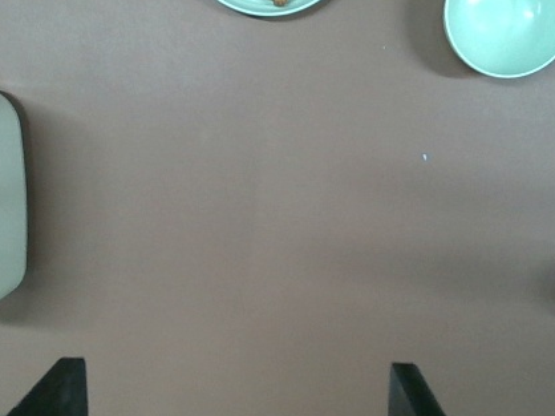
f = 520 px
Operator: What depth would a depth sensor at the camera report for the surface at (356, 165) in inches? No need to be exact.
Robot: 24 in
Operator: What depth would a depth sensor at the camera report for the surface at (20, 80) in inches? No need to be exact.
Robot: 23 in
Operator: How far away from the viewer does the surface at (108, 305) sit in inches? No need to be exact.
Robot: 25 in
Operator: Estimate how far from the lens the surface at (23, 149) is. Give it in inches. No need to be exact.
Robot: 24 in
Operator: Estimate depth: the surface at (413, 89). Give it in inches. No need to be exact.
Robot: 23 in
